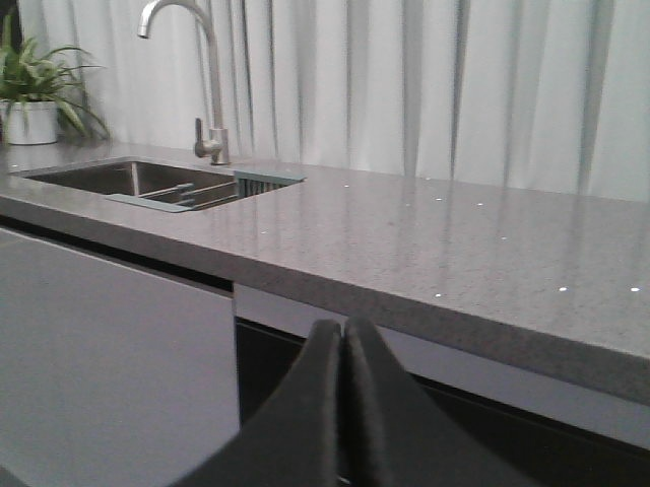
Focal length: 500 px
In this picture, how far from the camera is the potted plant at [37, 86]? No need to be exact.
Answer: About 1.57 metres from the camera.
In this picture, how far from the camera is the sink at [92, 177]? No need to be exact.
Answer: About 1.32 metres from the camera.
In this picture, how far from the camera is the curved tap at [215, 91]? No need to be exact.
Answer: About 1.26 metres from the camera.
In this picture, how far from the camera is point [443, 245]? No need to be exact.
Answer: About 0.69 metres from the camera.
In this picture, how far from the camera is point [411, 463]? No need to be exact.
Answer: About 0.06 metres from the camera.
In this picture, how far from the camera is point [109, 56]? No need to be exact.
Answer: About 1.67 metres from the camera.
